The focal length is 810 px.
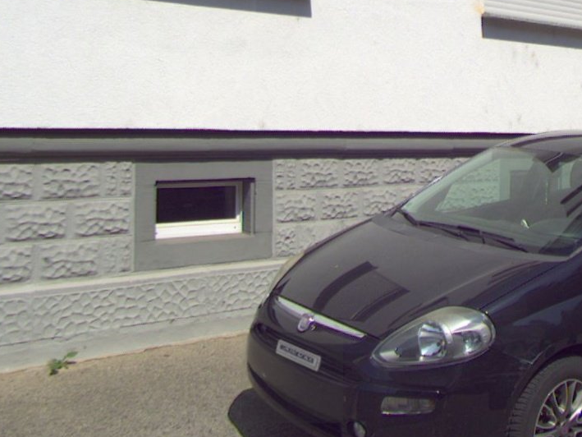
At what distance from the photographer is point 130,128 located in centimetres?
527

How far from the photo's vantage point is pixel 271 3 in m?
5.67

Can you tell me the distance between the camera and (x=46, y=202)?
5.07 m

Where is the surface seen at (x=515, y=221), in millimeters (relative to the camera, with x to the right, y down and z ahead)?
(1517, 21, 5388)

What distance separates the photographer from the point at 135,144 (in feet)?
17.3

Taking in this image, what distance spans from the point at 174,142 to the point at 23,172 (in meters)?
0.93

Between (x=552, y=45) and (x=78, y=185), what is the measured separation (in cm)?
448

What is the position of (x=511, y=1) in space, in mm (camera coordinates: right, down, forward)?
(2025, -1903, 7142)

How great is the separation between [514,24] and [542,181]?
2.18 metres

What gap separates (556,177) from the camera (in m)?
5.34

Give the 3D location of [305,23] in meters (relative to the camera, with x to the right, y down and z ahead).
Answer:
(0.12, -1.36, 5.84)

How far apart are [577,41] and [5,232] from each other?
5337 millimetres

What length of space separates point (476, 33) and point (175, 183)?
2.88 meters

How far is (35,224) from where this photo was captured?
5034 millimetres

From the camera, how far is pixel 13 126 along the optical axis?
4903 millimetres

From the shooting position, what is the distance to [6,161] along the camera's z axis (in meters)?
4.92

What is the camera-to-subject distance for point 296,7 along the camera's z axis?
581 cm
